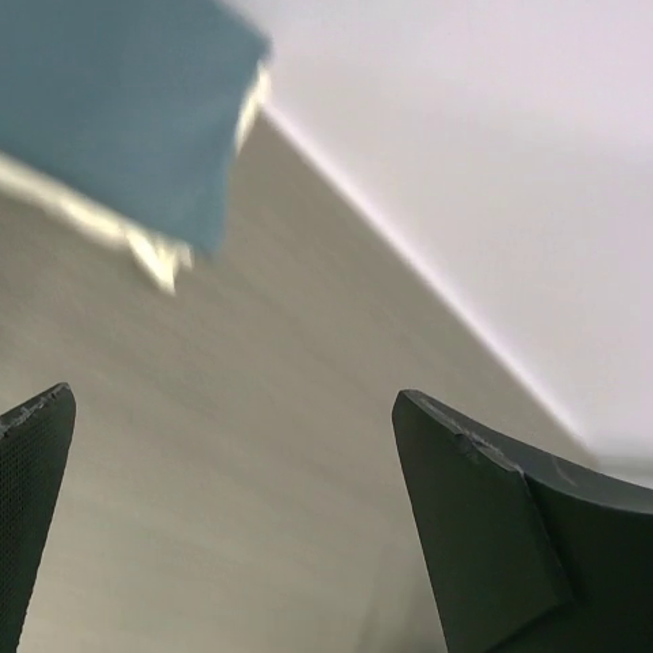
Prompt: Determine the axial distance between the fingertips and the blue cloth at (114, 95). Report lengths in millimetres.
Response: 274 millimetres

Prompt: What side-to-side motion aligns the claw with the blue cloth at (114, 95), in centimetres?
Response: 8.7 centimetres to the left

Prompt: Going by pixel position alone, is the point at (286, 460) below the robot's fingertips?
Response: yes

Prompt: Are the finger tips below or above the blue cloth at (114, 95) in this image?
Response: below

